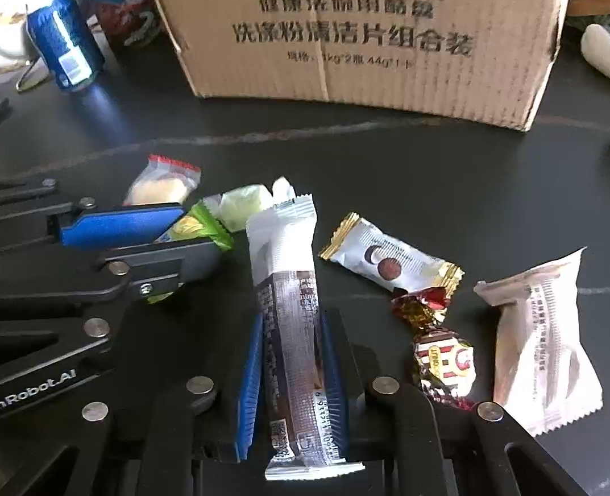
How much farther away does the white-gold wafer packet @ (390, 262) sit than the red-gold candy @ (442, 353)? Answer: 2.9 centimetres
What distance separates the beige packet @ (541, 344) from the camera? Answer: 9.9 centimetres
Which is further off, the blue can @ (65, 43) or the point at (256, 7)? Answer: the blue can @ (65, 43)
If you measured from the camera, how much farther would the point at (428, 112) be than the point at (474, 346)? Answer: 6.6 centimetres
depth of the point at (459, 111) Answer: 18.0 centimetres
